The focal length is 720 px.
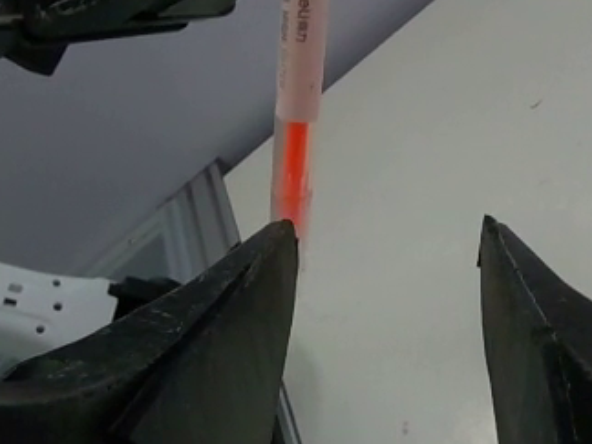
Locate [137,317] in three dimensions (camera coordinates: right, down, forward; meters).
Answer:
(-0.020, 0.012, 0.097)

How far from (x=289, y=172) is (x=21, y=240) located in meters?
0.752

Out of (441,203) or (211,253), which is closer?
(441,203)

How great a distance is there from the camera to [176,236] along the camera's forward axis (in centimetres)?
83.1

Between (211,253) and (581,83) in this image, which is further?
(211,253)

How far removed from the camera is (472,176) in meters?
0.598

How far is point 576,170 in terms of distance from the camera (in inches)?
20.90

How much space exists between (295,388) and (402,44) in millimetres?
367

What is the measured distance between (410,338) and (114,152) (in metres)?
0.417

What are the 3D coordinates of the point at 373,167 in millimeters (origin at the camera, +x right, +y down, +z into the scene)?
(75, -52, 684)

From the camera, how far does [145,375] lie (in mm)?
76

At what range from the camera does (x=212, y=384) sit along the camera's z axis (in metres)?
0.095

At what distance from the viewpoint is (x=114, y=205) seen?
0.863 meters

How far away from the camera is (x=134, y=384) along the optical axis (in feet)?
0.237

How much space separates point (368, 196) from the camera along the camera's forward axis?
668 millimetres

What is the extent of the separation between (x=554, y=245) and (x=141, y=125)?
47.3 centimetres

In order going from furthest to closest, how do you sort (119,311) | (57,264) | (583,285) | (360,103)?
(57,264) > (360,103) > (119,311) > (583,285)

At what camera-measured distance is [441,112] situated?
65.8 cm

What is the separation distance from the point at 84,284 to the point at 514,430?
48.0cm

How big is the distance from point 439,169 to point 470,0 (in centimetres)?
20.6

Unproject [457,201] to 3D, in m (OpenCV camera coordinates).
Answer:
(0.136, -0.017, 0.596)

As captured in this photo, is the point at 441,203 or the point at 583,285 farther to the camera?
the point at 441,203

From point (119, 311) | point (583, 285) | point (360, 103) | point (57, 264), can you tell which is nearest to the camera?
point (583, 285)
